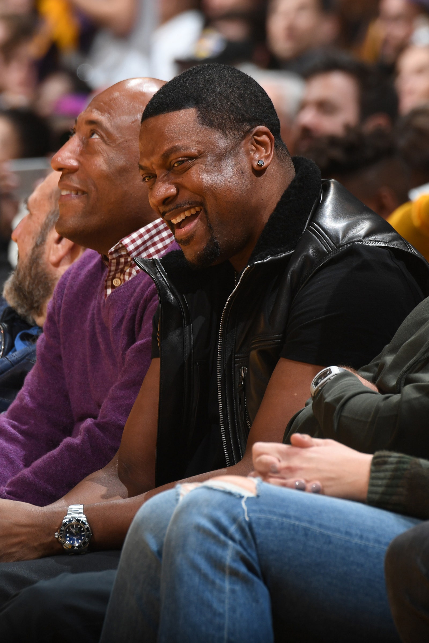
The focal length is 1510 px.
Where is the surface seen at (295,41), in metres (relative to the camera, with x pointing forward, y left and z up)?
(11.52, -0.62, 2.14)

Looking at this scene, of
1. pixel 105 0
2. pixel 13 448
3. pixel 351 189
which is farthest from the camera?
pixel 105 0

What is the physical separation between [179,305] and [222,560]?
1.63 m

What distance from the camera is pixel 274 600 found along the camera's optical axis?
7.73 feet

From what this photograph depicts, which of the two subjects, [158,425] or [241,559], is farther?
[158,425]

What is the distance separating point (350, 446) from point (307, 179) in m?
1.25

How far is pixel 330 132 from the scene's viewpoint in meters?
9.73

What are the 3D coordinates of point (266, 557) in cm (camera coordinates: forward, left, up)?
(234, -8, -37)

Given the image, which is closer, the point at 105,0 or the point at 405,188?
the point at 405,188

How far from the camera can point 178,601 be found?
2.27m

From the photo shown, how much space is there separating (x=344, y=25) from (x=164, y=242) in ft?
22.5

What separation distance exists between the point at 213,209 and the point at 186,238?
12 centimetres

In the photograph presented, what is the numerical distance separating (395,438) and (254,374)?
1045 mm

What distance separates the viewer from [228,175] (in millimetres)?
3729

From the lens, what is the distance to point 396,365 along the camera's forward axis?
2.92 m

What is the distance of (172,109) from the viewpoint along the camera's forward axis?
12.4 ft

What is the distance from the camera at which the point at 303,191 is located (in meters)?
3.79

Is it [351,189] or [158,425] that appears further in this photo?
[351,189]

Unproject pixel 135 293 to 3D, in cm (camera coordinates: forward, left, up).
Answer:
(439, 23, 8)

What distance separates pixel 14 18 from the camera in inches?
549

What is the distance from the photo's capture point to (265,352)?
358cm

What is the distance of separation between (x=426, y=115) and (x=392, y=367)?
5.61m

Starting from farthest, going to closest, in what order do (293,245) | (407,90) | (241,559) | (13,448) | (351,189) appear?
(407,90), (351,189), (13,448), (293,245), (241,559)
